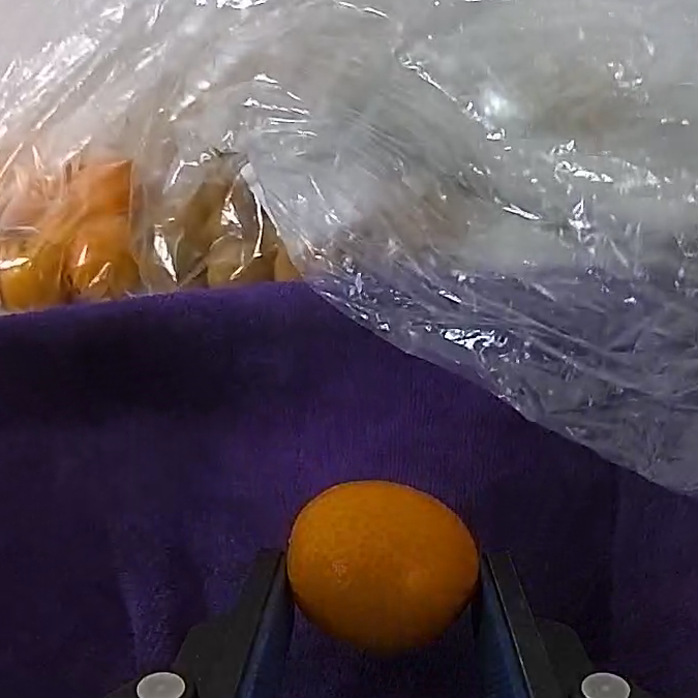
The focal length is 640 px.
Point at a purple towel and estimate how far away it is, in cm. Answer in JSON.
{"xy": [91, 475], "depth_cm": 17.5}
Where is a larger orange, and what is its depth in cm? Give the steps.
Pixel: (384, 568)
Edges: (293, 525), (466, 604)
Apparent span = √((466 − 293)² + (604 − 525)²) = 190 px
True span ≈ 3.3 cm
Distance = focal length × true span / apparent span = 640 × 3.3 / 190 = 11.1 cm
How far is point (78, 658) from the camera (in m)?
0.139
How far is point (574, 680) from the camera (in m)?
0.080
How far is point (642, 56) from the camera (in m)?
0.124
